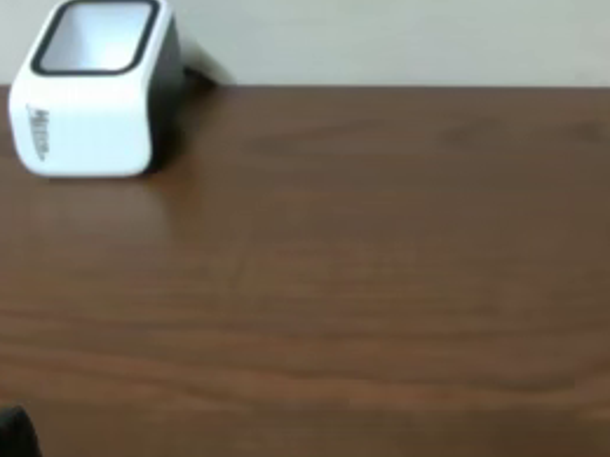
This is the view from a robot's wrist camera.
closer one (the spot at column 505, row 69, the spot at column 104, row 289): The spot at column 104, row 289.
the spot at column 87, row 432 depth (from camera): 33.2 centimetres.
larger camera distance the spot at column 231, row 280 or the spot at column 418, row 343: The spot at column 231, row 280.
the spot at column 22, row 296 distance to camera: 41.7 centimetres.
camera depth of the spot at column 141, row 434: 32.7 centimetres.
